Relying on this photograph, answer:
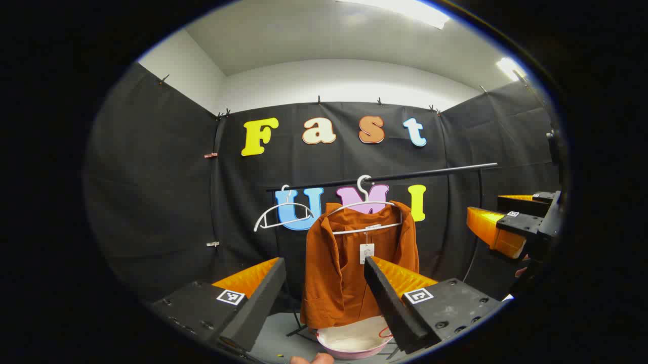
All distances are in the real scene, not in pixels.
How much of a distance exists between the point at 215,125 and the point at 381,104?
135.9 centimetres

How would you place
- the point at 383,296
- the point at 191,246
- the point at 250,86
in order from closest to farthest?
1. the point at 383,296
2. the point at 191,246
3. the point at 250,86

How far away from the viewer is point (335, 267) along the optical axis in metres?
0.428

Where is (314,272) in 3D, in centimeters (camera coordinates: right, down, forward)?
(-2.5, 30.8, 43.5)

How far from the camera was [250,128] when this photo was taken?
1.066 metres

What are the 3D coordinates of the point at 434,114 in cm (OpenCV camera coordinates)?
(95.1, -68.1, 100.6)

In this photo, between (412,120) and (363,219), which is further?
(412,120)

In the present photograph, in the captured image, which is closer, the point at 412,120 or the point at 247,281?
the point at 247,281

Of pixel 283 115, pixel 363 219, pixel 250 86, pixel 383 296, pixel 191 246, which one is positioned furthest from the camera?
pixel 250 86

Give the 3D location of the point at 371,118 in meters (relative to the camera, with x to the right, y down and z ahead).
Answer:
(0.360, -0.557, 1.055)

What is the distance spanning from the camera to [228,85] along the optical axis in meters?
1.481

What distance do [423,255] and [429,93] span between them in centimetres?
190.4

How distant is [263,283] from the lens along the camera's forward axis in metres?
0.092

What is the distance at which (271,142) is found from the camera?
1057 millimetres

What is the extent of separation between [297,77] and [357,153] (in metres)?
1.361

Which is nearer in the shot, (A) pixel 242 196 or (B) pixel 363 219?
(B) pixel 363 219

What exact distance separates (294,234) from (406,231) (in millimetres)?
711

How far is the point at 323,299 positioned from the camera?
43.0 cm

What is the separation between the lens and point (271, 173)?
103.0 centimetres

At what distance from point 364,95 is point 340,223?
1274 mm

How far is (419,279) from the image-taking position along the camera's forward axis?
8.3 cm

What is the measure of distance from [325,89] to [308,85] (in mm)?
209

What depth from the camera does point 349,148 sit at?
1039mm
